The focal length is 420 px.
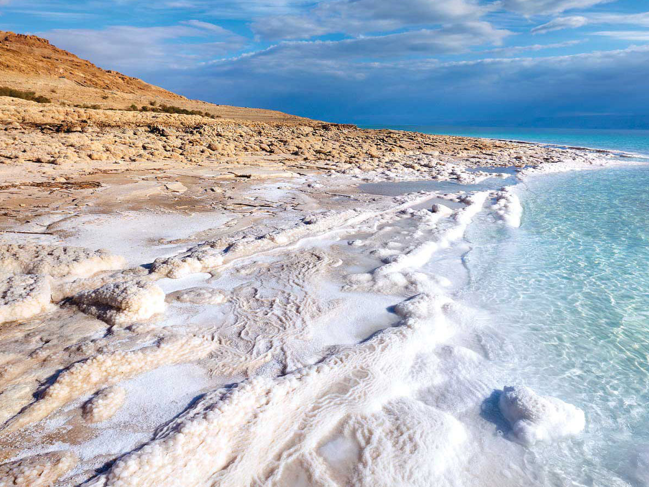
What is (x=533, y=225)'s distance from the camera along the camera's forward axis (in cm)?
780

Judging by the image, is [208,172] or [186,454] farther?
[208,172]

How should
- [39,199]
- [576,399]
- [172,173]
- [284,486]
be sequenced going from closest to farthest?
[284,486] < [576,399] < [39,199] < [172,173]

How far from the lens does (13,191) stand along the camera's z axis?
24.8 ft

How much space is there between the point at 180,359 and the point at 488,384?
2325 millimetres

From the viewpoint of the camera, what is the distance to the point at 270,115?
143 ft

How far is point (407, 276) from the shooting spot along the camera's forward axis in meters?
4.97

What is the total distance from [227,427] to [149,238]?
3.80 meters

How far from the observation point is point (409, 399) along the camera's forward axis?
300 cm

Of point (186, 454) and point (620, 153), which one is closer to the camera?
point (186, 454)

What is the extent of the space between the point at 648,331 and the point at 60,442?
4.85 meters

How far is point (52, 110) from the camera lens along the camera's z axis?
20.2 metres

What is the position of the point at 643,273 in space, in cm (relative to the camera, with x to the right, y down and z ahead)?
(426, 40, 535)

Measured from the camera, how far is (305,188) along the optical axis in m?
9.69

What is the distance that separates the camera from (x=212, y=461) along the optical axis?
2365 mm

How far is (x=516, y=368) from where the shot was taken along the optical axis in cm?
338

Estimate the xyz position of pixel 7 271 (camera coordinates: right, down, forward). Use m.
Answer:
(-2.87, 0.25, 4.12)

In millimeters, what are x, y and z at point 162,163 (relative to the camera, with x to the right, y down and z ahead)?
(-4113, -2051, 11306)

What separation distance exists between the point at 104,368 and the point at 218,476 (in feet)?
4.03

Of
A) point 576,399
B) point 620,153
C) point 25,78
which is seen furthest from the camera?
point 25,78

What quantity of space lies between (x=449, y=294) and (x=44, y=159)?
9.66 metres

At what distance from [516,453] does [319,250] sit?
11.8 ft

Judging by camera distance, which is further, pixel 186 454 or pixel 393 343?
pixel 393 343
